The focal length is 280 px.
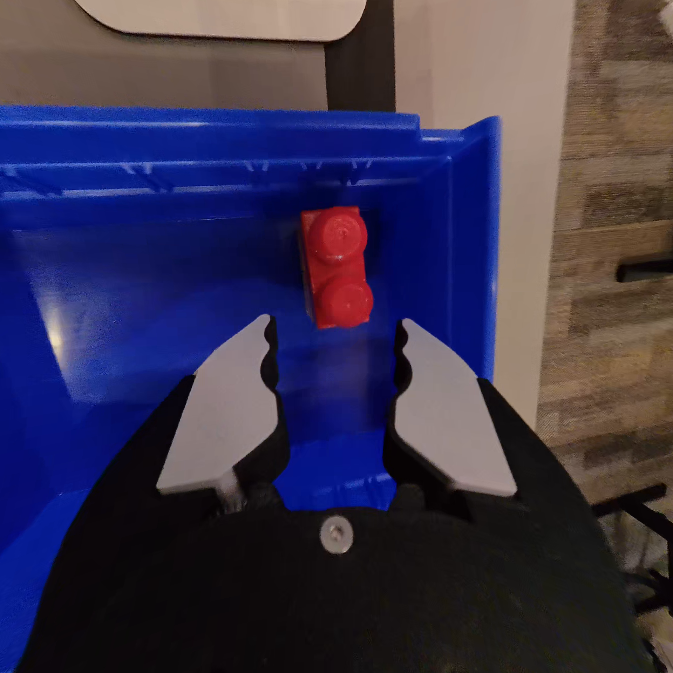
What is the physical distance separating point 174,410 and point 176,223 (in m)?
0.149

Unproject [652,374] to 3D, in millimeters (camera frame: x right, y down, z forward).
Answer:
(1558, 186, 1393)

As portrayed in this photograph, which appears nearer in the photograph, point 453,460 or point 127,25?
point 453,460

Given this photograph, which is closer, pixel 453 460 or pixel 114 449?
pixel 453 460

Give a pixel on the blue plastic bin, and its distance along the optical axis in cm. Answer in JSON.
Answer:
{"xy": [109, 327], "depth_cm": 18.6}

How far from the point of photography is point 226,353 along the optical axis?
0.331 feet

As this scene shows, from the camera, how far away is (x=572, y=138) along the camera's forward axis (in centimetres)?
102.7

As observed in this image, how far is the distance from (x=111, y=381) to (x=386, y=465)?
0.204m

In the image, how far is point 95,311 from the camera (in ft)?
0.599

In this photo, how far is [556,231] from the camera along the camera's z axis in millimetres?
1103

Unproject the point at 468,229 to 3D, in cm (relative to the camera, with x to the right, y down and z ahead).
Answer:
(6.2, -5.1, 13.3)

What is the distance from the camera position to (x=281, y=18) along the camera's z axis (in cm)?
16.9

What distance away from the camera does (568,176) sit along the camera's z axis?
1.058 metres

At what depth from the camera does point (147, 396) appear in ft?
0.661

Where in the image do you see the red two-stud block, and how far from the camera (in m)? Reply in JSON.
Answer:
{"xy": [337, 269], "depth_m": 0.146}

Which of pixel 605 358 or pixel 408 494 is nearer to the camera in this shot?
pixel 408 494

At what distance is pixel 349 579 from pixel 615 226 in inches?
65.31

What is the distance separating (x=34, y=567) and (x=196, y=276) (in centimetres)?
18.9

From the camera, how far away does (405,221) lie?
179 millimetres
